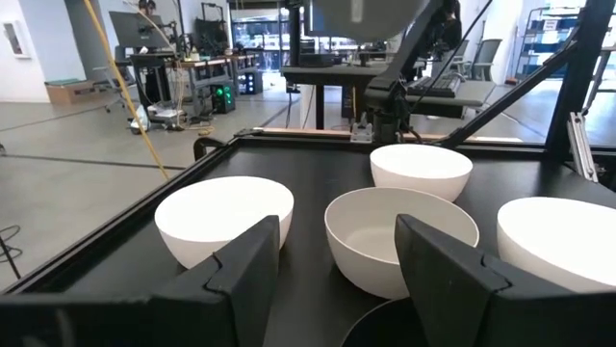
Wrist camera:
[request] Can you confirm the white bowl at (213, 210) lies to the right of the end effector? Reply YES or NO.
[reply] NO
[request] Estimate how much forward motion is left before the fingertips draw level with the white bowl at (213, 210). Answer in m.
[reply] 0.290m
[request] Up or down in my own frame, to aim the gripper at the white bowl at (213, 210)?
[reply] down
